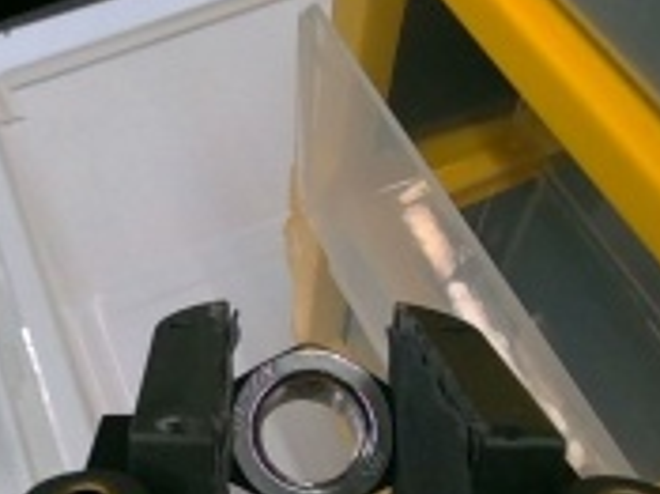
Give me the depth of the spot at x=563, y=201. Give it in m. 0.278 m
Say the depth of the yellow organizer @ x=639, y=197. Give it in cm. 13.2 cm
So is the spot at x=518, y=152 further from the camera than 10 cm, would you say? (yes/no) yes
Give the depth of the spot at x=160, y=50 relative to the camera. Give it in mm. 173 mm
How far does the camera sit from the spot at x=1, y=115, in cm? 15.4 cm
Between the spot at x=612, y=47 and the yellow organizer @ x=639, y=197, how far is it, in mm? 25 mm
